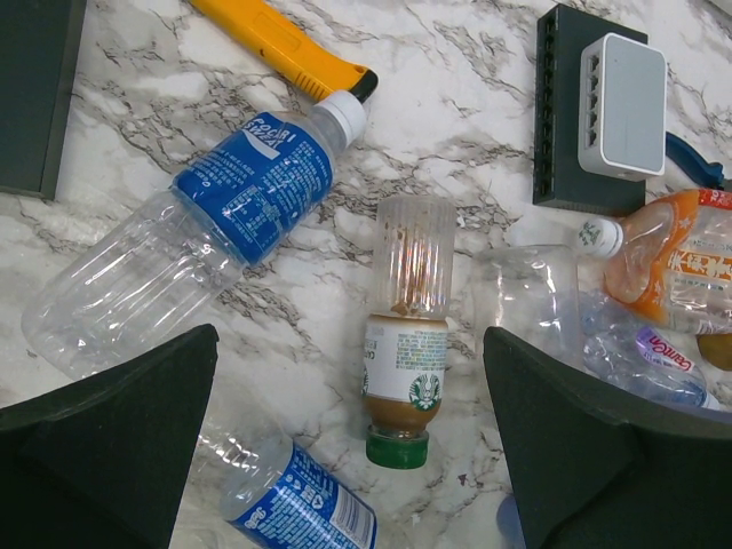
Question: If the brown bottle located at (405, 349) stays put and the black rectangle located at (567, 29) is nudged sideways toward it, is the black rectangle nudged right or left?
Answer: Left

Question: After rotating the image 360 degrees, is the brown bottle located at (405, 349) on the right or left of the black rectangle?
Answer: Left

